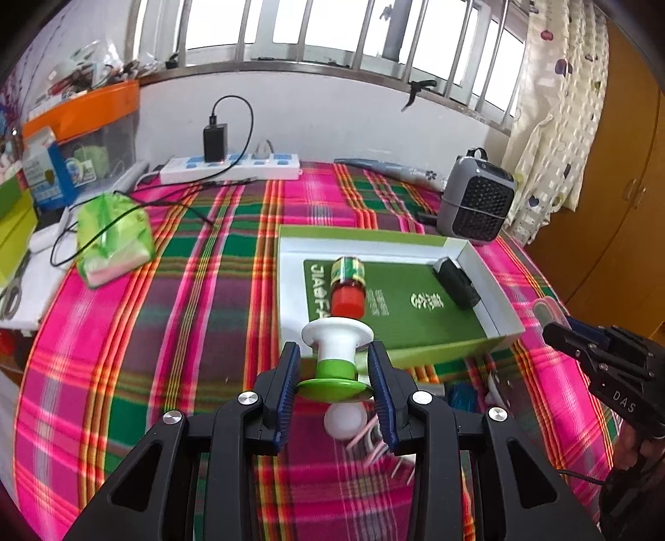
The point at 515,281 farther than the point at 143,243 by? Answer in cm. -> 10.5 centimeters
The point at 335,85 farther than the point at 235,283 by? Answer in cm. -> 23.7 centimeters
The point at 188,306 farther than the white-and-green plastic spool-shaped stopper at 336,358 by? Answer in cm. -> 10.1 centimeters
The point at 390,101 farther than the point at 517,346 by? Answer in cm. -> 28.8 centimeters
